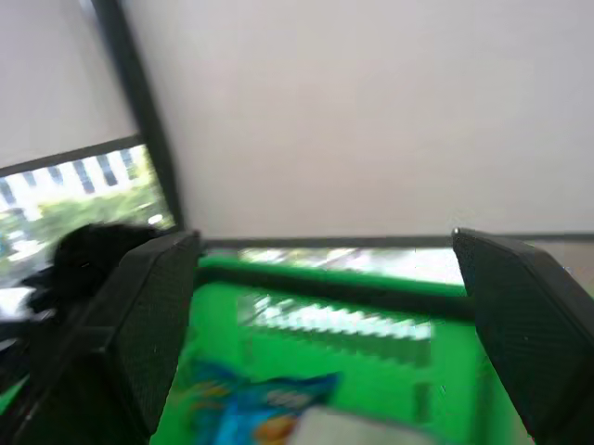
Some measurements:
the blue-printed packet located at (256, 407) range from camera = 29 cm.
the spot at (574, 407) range from camera = 6 cm.
measured depth of the spot at (244, 424) = 28 cm.
sensor-to-spot at (145, 286) distance = 7 cm.
the spot at (527, 362) depth = 7 cm.
